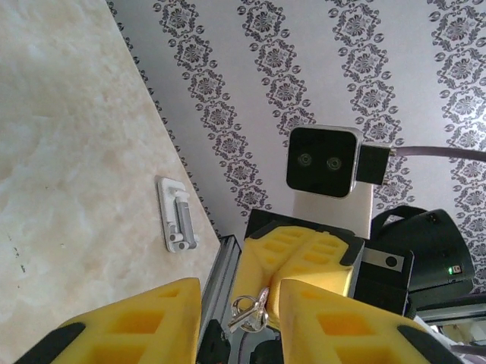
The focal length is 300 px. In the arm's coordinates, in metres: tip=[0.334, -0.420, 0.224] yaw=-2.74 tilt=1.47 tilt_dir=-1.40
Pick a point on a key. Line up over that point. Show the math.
Key: at (249, 311)
Going straight down, the gripper lands: left of the image
Gap right in the image ≈ 0.025 m
Gap up in the image ≈ 0.007 m
Image right, in the arm's axes = (cos(yaw), sin(yaw)) = (cos(-2.74), sin(-2.74)) = (-0.920, -0.391)
Image up, in the arm's axes = (-sin(yaw), cos(yaw)) = (0.391, -0.920)
Move = gap right × image right + gap up × image up = 0.025 × (-0.920, -0.391) + 0.007 × (0.391, -0.920) = (-0.020, -0.016) m
New position = tip + move = (0.334, -0.420) + (-0.020, -0.016) = (0.314, -0.436) m
Length of the move = √((-0.020)² + (-0.016)²) = 0.026 m
Lined up to begin with (within 0.02 m)? 0.026 ≥ 0.02, so no
